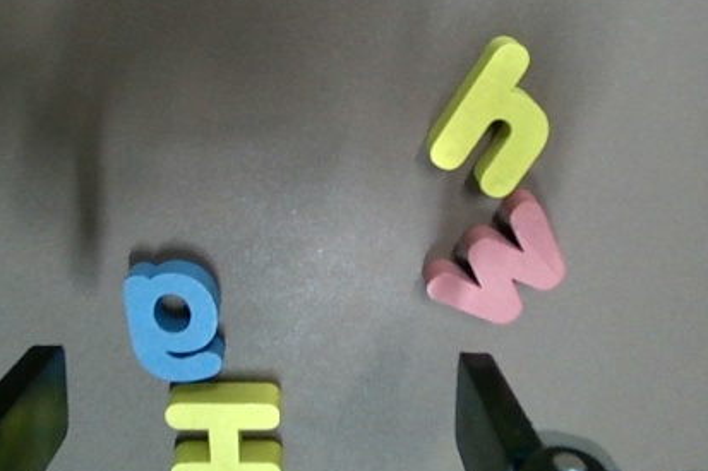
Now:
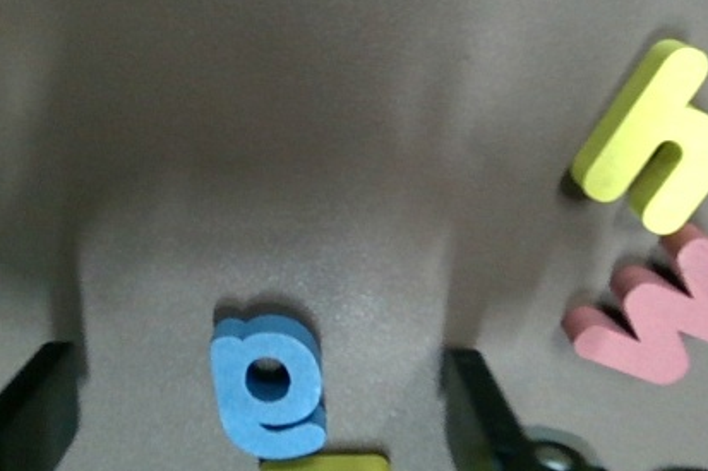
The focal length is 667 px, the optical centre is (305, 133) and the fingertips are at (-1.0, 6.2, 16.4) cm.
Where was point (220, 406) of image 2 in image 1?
[132, 336]
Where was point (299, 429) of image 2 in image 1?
[198, 356]
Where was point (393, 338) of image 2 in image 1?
[281, 282]
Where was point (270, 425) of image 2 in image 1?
[174, 353]
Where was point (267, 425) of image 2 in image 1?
[172, 353]
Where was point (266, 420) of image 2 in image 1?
[171, 348]
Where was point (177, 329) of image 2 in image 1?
[99, 270]
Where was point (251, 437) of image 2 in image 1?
[159, 363]
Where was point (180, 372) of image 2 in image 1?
[100, 306]
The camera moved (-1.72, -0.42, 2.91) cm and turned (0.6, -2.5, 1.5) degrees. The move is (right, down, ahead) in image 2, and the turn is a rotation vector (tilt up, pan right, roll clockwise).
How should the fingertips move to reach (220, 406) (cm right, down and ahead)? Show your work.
Match in image 1: (132, 336)
Lens distortion: small
Corrected for the turn = (132, 336) rotated by (-0.6, 2.5, -1.5) degrees = (168, 346)
Parallax in y = 346 - 406 = -60 px
Pixels from centre = 346 - 133 = 213 px
Depth = (focal length · move down - pixels from centre · move ahead) / parallax = (667 · (-0.42) - 213 · 2.91) / (-60) = (-280.14 - 619.83) / (-60) = -899.97 / (-60) = 15.0 cm
Right of the camera = (x - centre x) · depth / focal length = (220 - 305) · 15.0 / 667 = -1.9 cm
Down from the camera = (y - centre y) · depth / focal length = (406 - 133) · 15.0 / 667 = 6.1 cm
From the fingertips = (right, down, depth) - fingertips = (-1.9, 6.1, 15.0) - (-1.0, 6.2, 16.4) = (-0.9, -0.1, -1.4) cm
Between the fingers? yes
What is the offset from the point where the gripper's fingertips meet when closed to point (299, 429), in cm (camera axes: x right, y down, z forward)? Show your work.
Match in image 1: (198, 356)
Lens distortion: small
Corrected for the turn = (198, 356) rotated by (-0.6, 2.5, -1.5) degrees = (233, 365)
Parallax in x = 233 - 299 = -66 px
Pixels from centre = 233 - 305 = -72 px
Depth = (focal length · move right - pixels from centre · move ahead) / parallax = (667 · (-1.72) - (-72) · 2.91) / (-66) = (-1147.24 - (-209.52)) / (-66) = -937.72 / (-66) = 14.2 cm
Right of the camera = (x - centre x) · depth / focal length = (299 - 305) · 14.2 / 667 = -0.1 cm
Down from the camera = (y - centre y) · depth / focal length = (429 - 133) · 14.2 / 667 = 6.3 cm
From the fingertips = (right, down, depth) - fingertips = (-0.1, 6.3, 14.2) - (-1.0, 6.2, 16.4) = (0.9, 0.1, -2.2) cm
Between the fingers? yes
